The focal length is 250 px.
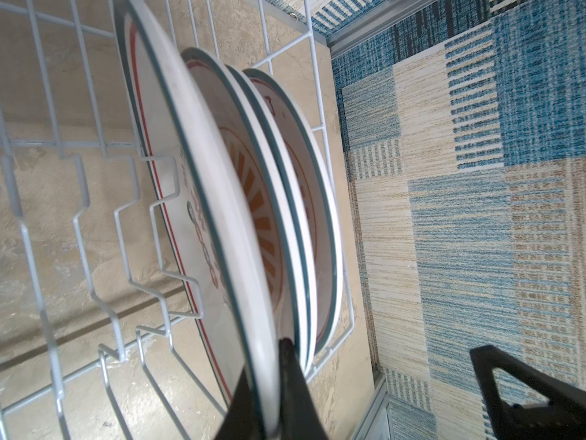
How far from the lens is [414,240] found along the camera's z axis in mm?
527

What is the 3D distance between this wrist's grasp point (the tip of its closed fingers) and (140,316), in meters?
0.175

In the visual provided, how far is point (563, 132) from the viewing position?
379mm

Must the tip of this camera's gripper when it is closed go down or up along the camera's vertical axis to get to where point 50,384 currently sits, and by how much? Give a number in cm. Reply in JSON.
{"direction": "down", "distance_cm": 6.1}

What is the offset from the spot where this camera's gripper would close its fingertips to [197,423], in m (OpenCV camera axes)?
(-0.091, 0.147, 0.154)

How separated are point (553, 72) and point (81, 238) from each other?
1.991ft

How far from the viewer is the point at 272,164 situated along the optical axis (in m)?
0.086

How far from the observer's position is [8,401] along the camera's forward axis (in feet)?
0.488

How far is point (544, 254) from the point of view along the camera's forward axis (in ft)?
1.354

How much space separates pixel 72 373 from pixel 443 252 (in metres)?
0.559

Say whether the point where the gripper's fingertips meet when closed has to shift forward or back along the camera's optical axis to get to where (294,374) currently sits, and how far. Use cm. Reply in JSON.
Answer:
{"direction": "back", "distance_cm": 2.1}

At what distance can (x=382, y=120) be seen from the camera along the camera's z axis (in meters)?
0.524

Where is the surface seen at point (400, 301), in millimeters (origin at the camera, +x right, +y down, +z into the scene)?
(236, 169, 569)

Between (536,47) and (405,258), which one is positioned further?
(405,258)

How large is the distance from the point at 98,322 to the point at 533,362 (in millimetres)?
628

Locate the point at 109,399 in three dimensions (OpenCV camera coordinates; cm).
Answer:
(-14.9, 13.6, 19.2)

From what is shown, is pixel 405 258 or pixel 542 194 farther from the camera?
pixel 405 258

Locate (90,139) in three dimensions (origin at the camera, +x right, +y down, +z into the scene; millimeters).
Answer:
(-163, -61, 185)

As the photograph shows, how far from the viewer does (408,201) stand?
0.521 meters

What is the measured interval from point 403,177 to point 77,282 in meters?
0.532

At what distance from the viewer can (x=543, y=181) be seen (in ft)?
1.309

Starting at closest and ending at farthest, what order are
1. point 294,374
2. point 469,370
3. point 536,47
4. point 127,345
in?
point 294,374
point 127,345
point 536,47
point 469,370

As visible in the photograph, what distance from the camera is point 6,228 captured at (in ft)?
0.489

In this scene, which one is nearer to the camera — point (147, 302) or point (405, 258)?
point (147, 302)

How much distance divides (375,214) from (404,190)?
7.8 centimetres

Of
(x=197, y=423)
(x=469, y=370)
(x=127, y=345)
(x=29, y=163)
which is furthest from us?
(x=469, y=370)

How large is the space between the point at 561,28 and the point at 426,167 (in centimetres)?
23.0
